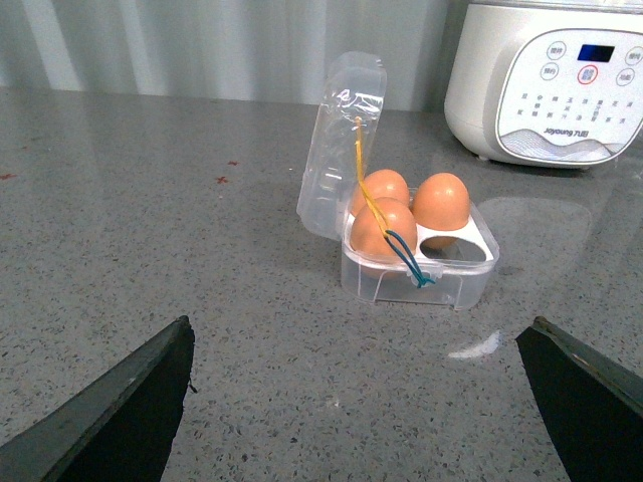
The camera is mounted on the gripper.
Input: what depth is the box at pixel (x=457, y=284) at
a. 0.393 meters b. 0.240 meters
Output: b
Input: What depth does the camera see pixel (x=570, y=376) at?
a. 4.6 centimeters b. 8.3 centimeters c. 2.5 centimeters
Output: b
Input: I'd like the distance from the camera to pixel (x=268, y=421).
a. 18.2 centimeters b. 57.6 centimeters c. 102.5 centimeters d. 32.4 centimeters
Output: a
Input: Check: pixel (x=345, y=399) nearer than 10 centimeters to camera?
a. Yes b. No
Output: b
